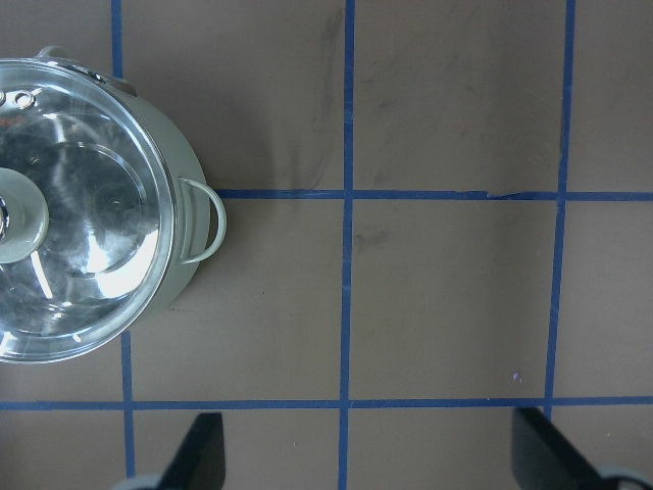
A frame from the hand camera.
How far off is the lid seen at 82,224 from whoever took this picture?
39.4 cm
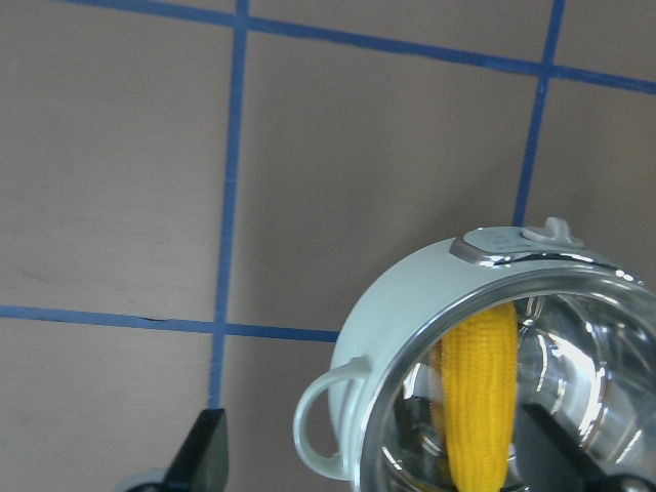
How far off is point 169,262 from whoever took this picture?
37.4 cm
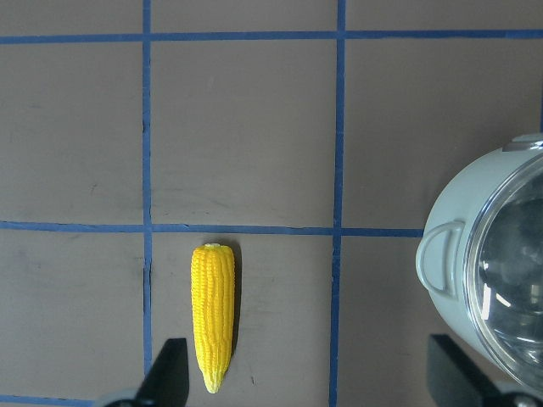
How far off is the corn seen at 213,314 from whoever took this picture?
45.7 cm
